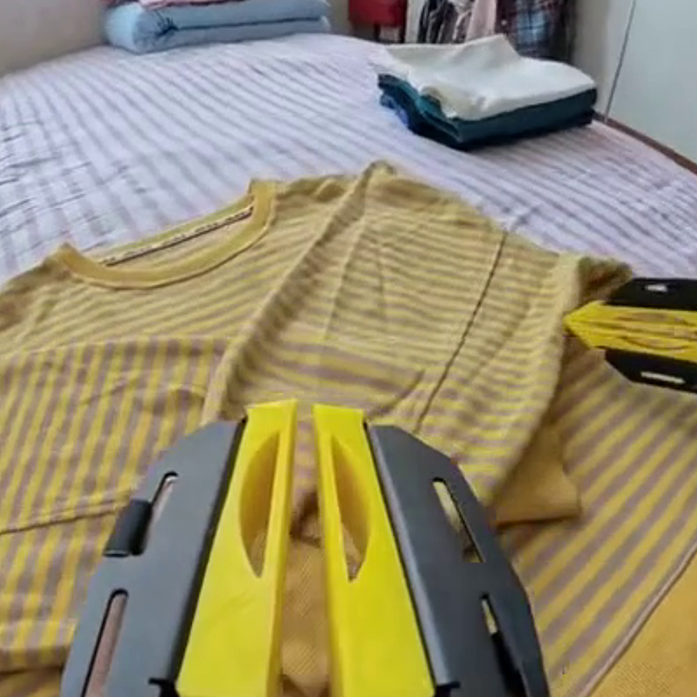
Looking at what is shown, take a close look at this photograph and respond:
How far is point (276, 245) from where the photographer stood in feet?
1.62

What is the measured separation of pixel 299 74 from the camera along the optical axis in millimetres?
980

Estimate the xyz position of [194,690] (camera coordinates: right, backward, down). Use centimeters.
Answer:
(-2.0, -5.5, 4.7)

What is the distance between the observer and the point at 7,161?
67.6 cm

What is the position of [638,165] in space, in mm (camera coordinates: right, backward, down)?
(500, -748, -321)

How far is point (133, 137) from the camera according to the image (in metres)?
0.72

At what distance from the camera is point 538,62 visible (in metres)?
0.84

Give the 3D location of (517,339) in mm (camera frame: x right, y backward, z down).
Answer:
(142, -403, -9)

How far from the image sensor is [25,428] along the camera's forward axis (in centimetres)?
31.1

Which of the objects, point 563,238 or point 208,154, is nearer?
point 563,238

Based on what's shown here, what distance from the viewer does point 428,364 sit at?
0.36 m

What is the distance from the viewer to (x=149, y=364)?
0.36 meters

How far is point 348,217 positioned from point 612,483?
0.36 m

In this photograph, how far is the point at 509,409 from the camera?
1.089 feet

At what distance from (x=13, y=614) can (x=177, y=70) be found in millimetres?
1151

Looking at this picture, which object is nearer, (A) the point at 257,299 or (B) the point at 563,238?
(A) the point at 257,299

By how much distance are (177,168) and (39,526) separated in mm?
523

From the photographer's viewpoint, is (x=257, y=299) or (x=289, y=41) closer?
(x=257, y=299)

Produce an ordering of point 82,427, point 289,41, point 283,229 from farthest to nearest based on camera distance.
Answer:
point 289,41
point 283,229
point 82,427

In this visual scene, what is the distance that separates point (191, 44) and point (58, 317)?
3.796 feet

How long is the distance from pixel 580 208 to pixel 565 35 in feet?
3.73

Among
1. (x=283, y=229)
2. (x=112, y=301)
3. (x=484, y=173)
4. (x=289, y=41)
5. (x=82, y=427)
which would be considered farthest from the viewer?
(x=289, y=41)

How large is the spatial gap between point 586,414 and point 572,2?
1548 millimetres
